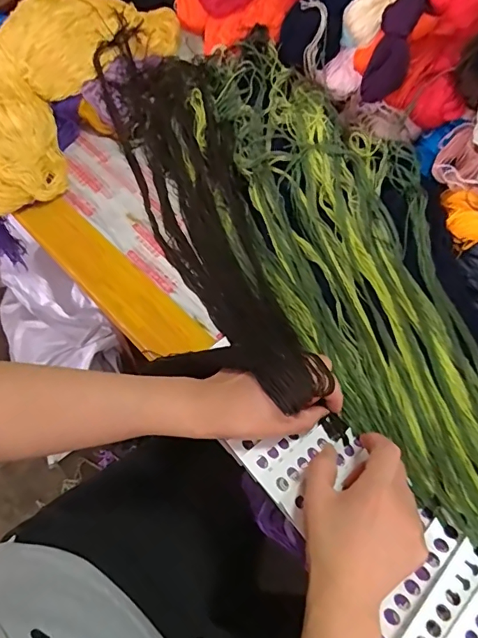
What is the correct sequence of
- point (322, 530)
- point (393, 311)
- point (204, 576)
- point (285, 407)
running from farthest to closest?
point (204, 576), point (393, 311), point (285, 407), point (322, 530)

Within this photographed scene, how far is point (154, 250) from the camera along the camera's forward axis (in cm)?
58.3

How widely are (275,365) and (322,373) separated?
0.138 ft

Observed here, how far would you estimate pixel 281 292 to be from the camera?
0.515 meters

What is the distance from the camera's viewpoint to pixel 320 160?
55.8cm

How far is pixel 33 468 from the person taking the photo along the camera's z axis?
1.051 m

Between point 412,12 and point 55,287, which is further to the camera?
point 55,287

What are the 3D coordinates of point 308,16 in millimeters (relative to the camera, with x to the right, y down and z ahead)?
(80, -348, 561)

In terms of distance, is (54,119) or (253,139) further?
(54,119)

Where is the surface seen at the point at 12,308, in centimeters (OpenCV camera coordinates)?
(-52.8, -2.4, 108.3)

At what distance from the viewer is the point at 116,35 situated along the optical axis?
0.685m

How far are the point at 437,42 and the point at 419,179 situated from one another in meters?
0.140

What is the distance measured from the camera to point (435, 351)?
1.475 feet

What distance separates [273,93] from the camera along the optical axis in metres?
0.593

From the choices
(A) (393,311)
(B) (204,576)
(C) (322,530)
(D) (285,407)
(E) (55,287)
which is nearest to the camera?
(C) (322,530)

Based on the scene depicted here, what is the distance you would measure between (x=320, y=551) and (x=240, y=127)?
1.591ft

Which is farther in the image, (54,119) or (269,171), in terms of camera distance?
(54,119)

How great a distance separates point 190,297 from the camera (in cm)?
54.6

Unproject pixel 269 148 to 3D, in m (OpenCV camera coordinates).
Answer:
(0.037, -0.206, 0.581)

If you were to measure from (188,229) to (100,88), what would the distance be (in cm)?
25.3

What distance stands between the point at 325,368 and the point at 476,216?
0.837 feet

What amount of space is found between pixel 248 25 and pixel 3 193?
1.293ft

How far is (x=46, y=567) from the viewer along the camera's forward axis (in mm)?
418
